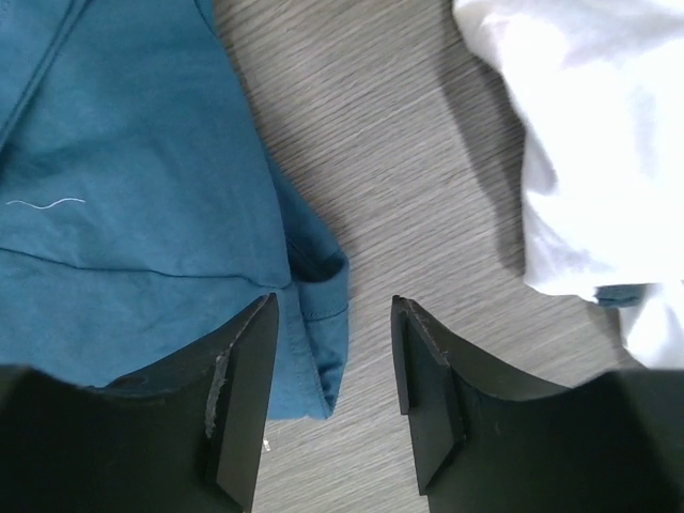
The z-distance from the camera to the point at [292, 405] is 20 cm.
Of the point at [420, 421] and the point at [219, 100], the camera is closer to the point at [420, 421].
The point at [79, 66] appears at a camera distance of 16 cm.
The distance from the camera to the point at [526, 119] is 13 cm.
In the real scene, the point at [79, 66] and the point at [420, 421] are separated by 18 cm, point to point.
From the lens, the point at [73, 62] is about 16 cm away.
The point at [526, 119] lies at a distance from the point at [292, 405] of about 15 cm.
